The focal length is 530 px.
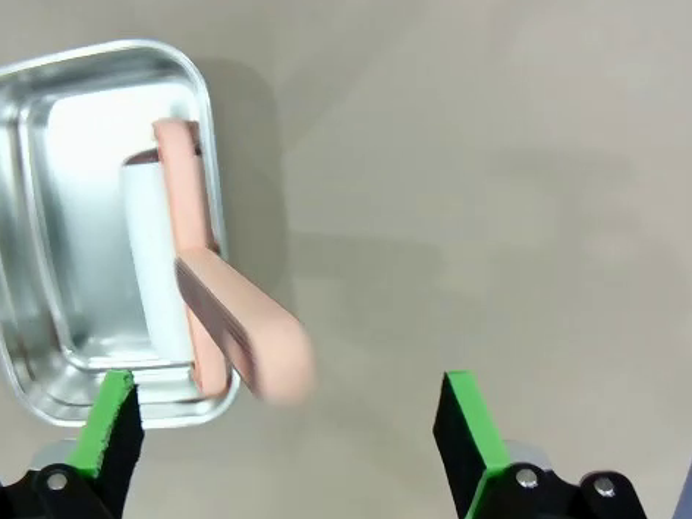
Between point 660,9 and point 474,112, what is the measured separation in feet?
0.495

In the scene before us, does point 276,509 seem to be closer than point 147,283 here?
No

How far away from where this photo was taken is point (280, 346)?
0.143 metres

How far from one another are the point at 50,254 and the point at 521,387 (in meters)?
0.306

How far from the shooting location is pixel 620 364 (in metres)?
0.334

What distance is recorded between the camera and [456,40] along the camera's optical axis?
0.267m

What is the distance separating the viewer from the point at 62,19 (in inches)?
9.57

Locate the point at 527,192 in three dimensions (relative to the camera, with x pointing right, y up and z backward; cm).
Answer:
(10.6, 3.8, -29.5)

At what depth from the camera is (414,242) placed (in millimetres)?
297

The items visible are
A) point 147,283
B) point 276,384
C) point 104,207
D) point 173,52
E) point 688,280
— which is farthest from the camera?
point 688,280

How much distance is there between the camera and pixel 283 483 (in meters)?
0.336

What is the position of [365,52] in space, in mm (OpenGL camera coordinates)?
(12, 109, -265)

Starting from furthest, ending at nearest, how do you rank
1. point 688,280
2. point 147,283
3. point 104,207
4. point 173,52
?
point 688,280
point 104,207
point 147,283
point 173,52

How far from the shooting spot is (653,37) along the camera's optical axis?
27.3 centimetres

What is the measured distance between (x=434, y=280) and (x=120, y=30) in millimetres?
226

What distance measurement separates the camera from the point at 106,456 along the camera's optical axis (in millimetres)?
98

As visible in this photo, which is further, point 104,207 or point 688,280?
point 688,280

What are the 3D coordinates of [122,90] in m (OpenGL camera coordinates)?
(-0.119, 0.091, -0.257)

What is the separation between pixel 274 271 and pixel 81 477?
0.211 m

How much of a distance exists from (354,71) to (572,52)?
0.426 ft

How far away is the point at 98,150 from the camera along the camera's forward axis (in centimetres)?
26.5

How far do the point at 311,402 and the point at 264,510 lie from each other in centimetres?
9.8
